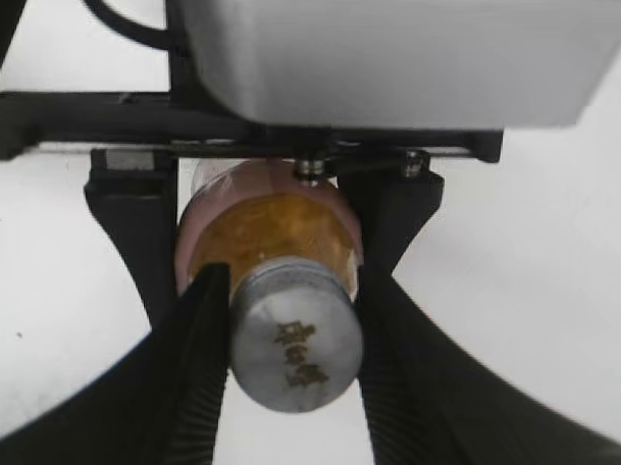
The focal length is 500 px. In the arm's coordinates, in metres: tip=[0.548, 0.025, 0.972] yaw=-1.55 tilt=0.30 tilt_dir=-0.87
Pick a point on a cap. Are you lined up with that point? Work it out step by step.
Cap: pixel (296, 348)
Spot straight below the gripper: (296, 306)
Offset right in the picture ≈ -0.006 m
Offset up in the picture ≈ 0.002 m
Picture right, in the arm's axes = (cos(yaw), sin(yaw)) = (cos(-1.55), sin(-1.55)) = (0.021, -1.000)
Picture up, in the arm's axes = (-sin(yaw), cos(yaw)) = (1.000, 0.021)
Move = offset right × picture right + offset up × picture up = -0.006 × (0.021, -1.000) + 0.002 × (1.000, 0.021) = (0.002, 0.006) m
New position = tip + move = (0.548, 0.025) + (0.002, 0.006) = (0.550, 0.031) m
Distance to move = √(0.002² + 0.006²) = 0.006 m
Lined up (within 0.02 m)? 0.006 < 0.02, so yes
